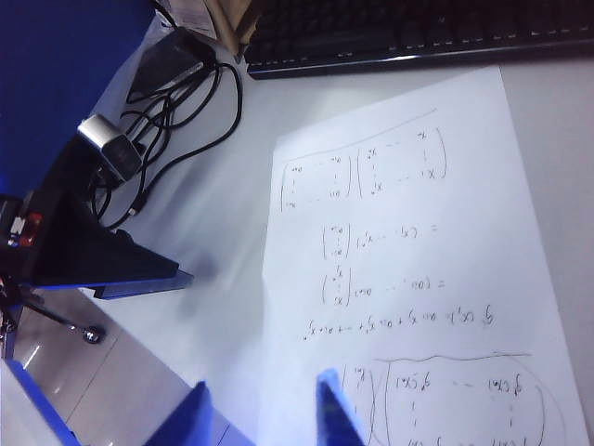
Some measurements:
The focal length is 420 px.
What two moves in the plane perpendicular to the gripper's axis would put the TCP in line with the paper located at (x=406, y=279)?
Right by 8.1 cm, then down by 11.3 cm
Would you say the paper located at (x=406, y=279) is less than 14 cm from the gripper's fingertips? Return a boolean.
False
